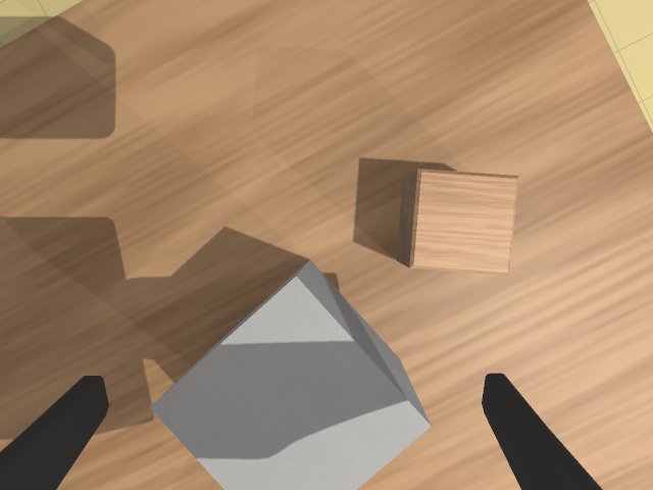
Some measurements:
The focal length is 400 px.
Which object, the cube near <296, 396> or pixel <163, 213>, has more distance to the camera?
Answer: Pixel <163, 213>
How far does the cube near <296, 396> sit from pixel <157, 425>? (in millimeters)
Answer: 94mm
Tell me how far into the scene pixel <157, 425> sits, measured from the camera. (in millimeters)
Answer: 169mm
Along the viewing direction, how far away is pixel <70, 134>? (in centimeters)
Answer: 16.5cm
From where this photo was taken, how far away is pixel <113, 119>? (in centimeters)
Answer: 16.4cm
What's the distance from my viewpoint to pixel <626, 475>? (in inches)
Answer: 6.5in
